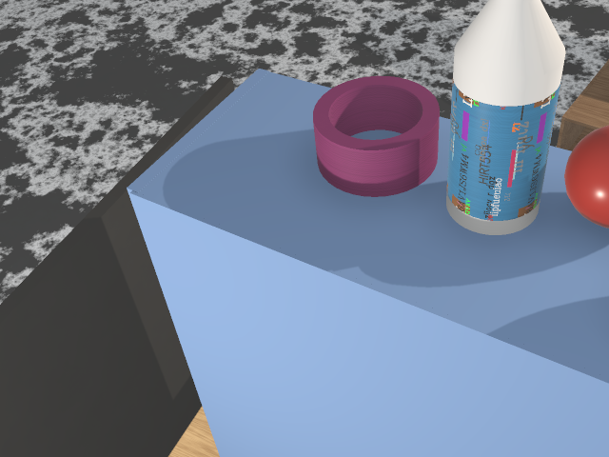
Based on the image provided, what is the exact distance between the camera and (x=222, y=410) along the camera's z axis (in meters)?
0.846

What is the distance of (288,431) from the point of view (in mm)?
780

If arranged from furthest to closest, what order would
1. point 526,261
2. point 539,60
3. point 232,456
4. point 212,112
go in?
point 232,456 → point 212,112 → point 526,261 → point 539,60

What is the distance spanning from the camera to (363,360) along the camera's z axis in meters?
0.602

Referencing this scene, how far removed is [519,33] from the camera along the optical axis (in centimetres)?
45.6

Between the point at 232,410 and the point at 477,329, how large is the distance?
408 millimetres

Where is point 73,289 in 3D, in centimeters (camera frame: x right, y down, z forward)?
(-28.0, 7.4, 88.7)

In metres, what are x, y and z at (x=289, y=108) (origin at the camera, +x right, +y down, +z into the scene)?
(-0.014, -0.114, 0.701)

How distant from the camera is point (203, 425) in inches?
42.46

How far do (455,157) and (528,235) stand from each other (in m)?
0.083

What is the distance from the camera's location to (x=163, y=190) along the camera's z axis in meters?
0.632

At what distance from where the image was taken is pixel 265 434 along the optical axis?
820mm

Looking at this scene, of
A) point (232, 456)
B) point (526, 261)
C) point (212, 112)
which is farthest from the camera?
point (232, 456)

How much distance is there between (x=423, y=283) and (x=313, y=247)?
0.294 ft

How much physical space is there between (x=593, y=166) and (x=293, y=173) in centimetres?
23.9

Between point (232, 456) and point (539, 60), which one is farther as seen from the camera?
point (232, 456)

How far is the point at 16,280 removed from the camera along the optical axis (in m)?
2.520

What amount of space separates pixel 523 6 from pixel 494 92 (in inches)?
2.14

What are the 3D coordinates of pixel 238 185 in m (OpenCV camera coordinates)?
(-0.056, -0.037, 0.628)

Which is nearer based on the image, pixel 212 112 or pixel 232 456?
pixel 212 112

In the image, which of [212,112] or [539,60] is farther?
[212,112]

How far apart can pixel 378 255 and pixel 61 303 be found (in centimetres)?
47.4

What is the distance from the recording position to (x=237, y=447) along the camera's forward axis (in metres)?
0.896
